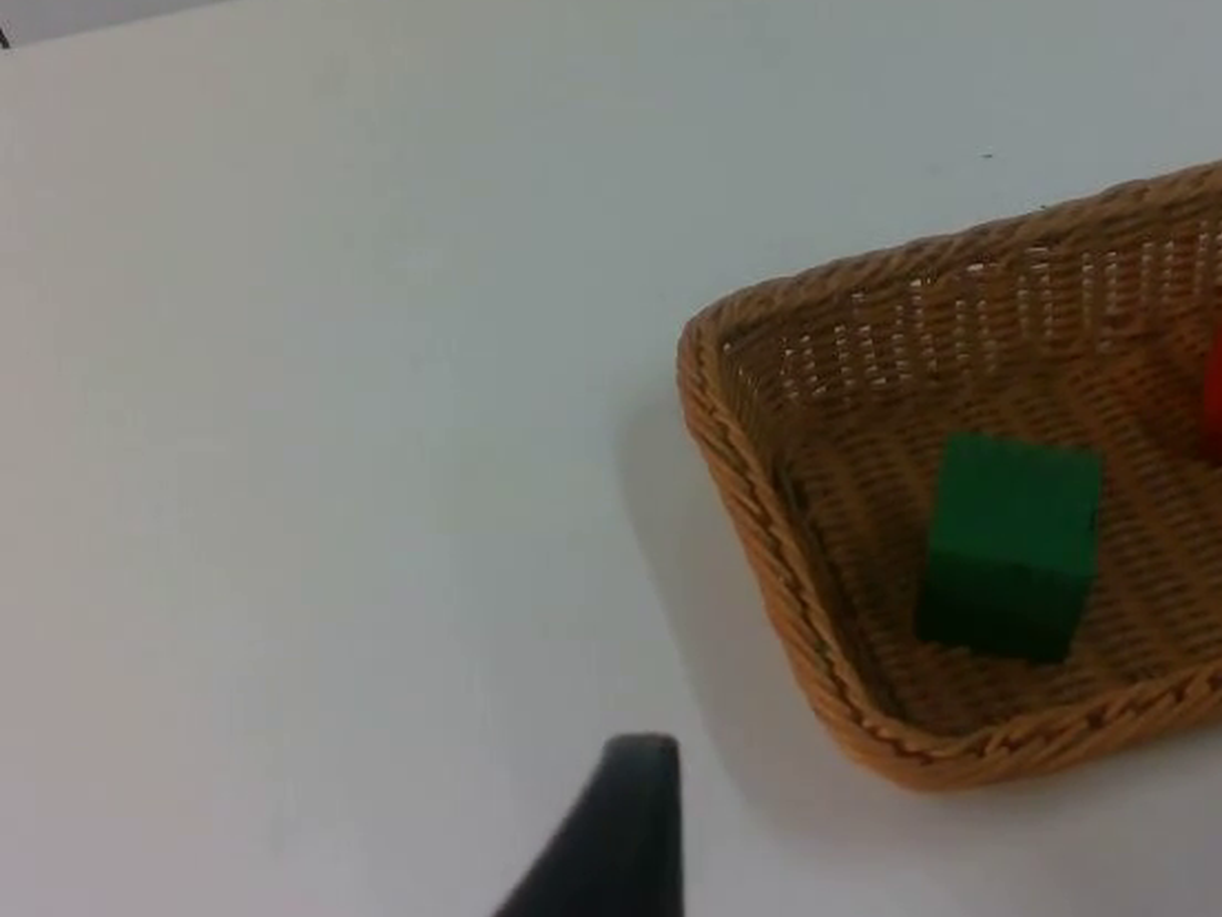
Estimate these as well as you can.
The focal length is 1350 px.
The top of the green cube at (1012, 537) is 6.1 cm above the table.
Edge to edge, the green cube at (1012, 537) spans 4.8 cm.
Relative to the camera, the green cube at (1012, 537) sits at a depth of 40.3 cm.
